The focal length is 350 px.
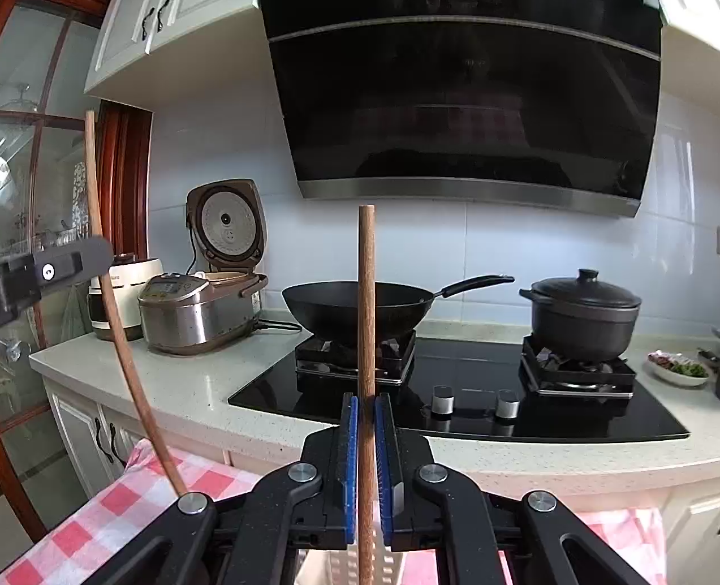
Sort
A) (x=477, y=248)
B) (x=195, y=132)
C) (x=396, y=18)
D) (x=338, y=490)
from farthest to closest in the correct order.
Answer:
(x=195, y=132)
(x=477, y=248)
(x=396, y=18)
(x=338, y=490)

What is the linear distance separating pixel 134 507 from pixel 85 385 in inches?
14.15

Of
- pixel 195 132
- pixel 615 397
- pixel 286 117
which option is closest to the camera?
pixel 615 397

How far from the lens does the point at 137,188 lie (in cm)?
112.9

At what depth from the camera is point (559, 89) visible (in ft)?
1.887

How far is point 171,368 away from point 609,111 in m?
1.147

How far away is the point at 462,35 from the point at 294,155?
504 millimetres

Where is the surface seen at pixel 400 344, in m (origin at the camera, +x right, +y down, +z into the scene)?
(0.079, 0.102, 0.676)

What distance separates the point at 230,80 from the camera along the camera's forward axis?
0.972 meters

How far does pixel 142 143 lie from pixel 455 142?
3.866 feet

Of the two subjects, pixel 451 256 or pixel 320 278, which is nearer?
pixel 451 256

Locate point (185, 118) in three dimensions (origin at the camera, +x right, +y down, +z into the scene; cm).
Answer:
(-64.7, -66.4, 107.8)

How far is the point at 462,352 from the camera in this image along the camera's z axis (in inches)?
31.15

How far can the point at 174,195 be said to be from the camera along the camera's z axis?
3.758ft

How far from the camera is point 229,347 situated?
842 millimetres

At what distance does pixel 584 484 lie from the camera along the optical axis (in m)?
0.334

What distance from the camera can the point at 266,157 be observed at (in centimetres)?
102.2

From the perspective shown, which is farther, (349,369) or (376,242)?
(376,242)

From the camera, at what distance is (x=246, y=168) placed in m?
1.047

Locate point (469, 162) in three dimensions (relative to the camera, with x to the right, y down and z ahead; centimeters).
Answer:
(25.5, -30.9, 75.4)

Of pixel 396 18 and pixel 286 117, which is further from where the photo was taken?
pixel 286 117

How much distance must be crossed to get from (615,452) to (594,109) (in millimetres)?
693

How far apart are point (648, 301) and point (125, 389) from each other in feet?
4.484
